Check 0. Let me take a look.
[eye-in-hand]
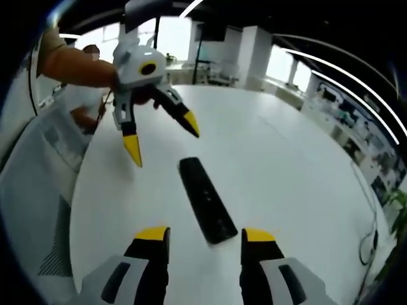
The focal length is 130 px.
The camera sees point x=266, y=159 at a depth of 29.1 cm.
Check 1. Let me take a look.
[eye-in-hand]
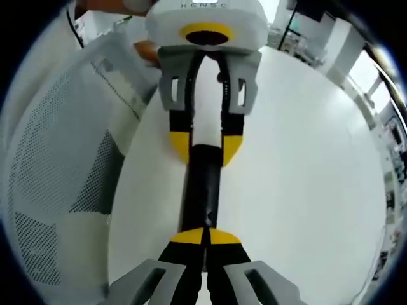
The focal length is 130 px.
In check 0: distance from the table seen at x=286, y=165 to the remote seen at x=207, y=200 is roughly 22.4 cm
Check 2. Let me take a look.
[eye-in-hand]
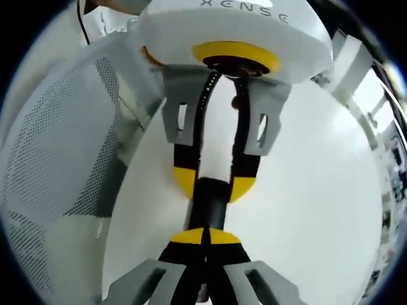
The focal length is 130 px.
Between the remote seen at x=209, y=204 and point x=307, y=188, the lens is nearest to the remote seen at x=209, y=204.
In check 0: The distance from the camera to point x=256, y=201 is 20.6 cm.
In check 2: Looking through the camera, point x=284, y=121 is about 23.4 cm away.
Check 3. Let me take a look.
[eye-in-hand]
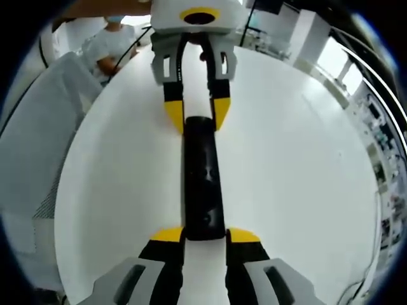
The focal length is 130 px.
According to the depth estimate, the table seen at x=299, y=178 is 17.5 cm from the camera.
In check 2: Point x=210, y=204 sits 13.6 cm from the camera.
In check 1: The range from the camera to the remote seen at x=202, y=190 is 14.8 cm.
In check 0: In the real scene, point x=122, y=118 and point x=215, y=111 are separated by 32.8 cm, point to point.
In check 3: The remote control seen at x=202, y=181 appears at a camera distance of 12.9 cm.
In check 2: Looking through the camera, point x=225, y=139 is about 19.6 cm away.
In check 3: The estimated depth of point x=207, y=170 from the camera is 13.6 cm.
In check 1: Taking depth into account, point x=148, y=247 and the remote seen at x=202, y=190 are 10.0 cm apart.
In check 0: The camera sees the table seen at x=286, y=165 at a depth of 28.4 cm.
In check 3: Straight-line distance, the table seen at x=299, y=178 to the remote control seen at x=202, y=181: 15.9 cm.
